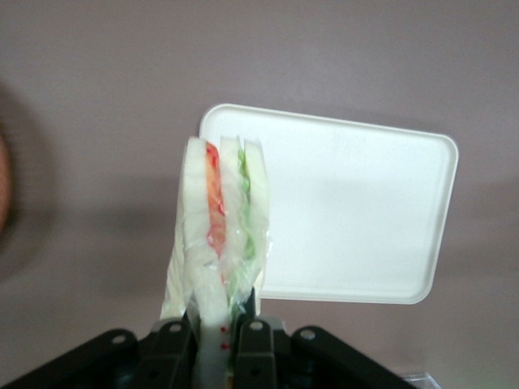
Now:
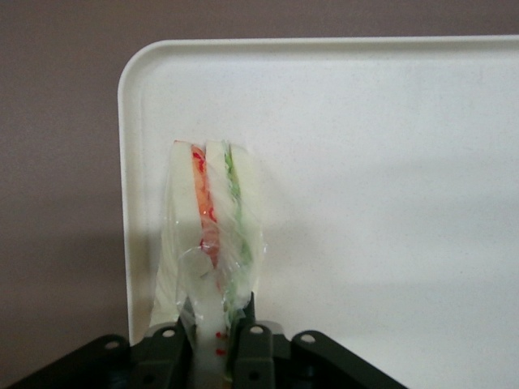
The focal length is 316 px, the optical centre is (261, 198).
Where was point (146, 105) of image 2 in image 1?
[211, 131]
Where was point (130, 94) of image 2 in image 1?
[204, 125]
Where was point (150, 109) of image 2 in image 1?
[213, 133]
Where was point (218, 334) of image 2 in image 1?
moved
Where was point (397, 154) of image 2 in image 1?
[325, 170]
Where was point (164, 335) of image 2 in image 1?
on the gripper
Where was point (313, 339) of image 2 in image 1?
on the gripper
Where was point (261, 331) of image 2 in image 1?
on the gripper
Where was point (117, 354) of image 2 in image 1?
on the gripper
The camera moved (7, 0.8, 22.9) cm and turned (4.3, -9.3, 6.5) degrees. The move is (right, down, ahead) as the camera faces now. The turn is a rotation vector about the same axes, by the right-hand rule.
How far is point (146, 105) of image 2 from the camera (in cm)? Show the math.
Match in image 1: (211, 131)
Lens distortion: small
Corrected for the turn = (211, 131) rotated by (-4.3, 9.3, -6.5) degrees = (257, 159)
Parallax in x = 257 − 146 = 111 px
Pixels from centre = 257 − 261 = -4 px
Depth = (focal length × move right − pixels from centre × move ahead) ÷ parallax = (316 × 7 − (-4) × 22.9) ÷ 111 = (2212 − (-91.6)) ÷ 111 = 2303.6 ÷ 111 = 20.8 cm
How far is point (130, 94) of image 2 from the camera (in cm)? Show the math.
Match in image 1: (204, 125)
Lens distortion: small
Corrected for the turn = (204, 125) rotated by (-4.3, 9.3, -6.5) degrees = (250, 154)
Parallax in x = 250 − 130 = 120 px
Pixels from centre = 250 − 261 = -11 px
Depth = (focal length × move right − pixels from centre × move ahead) ÷ parallax = (316 × 7 − (-11) × 22.9) ÷ 120 = (2212 − (-251.9)) ÷ 120 = 2463.9 ÷ 120 = 20.5 cm
